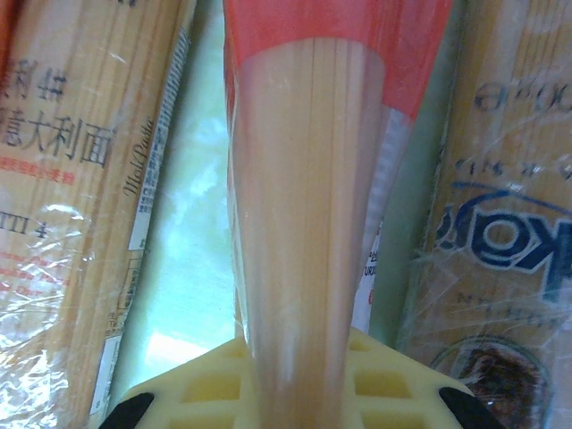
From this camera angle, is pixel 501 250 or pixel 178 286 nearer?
pixel 501 250

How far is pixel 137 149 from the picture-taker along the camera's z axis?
129 mm

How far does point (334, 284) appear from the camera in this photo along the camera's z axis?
61 mm

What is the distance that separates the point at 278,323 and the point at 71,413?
0.385 ft

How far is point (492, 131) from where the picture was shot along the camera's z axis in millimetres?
109

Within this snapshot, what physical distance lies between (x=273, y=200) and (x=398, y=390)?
1.72 inches

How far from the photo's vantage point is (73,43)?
0.395 ft

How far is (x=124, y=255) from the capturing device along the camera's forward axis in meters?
0.134

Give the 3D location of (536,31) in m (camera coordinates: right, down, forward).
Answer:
(0.076, -0.056, 0.106)

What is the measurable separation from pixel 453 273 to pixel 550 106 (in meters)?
0.057

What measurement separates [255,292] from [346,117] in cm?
3.7

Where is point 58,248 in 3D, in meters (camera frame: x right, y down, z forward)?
(-0.081, 0.012, 0.122)

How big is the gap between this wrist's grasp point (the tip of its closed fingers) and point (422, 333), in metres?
0.047

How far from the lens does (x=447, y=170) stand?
4.65 inches

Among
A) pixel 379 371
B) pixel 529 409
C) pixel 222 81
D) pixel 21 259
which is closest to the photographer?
pixel 379 371

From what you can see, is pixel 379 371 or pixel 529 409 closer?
pixel 379 371

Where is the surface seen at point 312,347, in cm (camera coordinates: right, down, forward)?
(0.4, 2.2, 5.9)

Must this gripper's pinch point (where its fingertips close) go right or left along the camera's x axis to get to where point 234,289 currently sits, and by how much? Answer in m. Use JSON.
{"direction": "left", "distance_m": 0.024}

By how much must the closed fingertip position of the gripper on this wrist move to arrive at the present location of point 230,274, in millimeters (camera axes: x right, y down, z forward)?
(-26, -12, 52)

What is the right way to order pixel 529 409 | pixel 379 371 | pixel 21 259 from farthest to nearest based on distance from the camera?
pixel 21 259 > pixel 529 409 > pixel 379 371

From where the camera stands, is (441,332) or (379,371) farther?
(441,332)

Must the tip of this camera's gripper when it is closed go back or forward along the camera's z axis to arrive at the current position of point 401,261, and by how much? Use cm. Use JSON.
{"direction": "forward", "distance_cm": 4.2}

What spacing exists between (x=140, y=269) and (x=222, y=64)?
0.311ft

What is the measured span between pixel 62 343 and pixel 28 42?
0.109m

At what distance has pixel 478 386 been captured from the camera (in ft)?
0.331

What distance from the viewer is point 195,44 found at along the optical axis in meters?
0.150

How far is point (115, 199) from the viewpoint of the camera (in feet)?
0.417
